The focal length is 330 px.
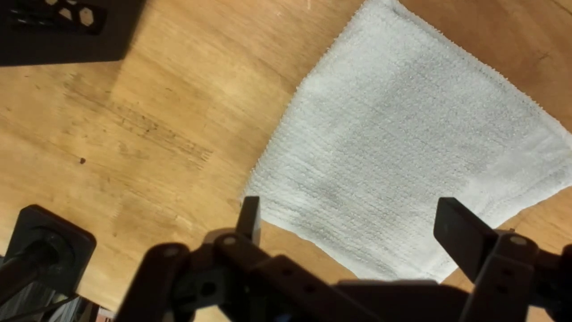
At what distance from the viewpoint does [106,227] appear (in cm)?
32.9

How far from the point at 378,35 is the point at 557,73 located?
0.462 ft

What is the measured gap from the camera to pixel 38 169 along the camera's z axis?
0.314 metres

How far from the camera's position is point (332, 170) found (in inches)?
11.09

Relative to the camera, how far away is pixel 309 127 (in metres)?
0.271

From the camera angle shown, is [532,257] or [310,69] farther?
[310,69]

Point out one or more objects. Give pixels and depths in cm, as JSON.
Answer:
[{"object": "box", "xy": [66, 40], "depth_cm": 20.7}]

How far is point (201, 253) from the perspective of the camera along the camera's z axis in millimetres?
114

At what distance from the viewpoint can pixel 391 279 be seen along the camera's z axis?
31.3 centimetres

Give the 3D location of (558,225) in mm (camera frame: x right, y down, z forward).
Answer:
(238, 55, 288)

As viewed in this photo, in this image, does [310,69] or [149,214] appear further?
[149,214]

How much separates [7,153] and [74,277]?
13.8 cm

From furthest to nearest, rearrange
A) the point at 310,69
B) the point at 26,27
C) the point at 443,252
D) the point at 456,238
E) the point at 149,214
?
1. the point at 149,214
2. the point at 443,252
3. the point at 310,69
4. the point at 26,27
5. the point at 456,238

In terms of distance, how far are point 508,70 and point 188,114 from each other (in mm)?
257

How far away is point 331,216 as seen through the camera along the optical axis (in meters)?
0.299

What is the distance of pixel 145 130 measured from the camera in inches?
11.48

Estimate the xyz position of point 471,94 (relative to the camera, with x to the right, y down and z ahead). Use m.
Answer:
(0.137, -0.051, 0.244)

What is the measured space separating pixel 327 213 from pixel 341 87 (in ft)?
0.375
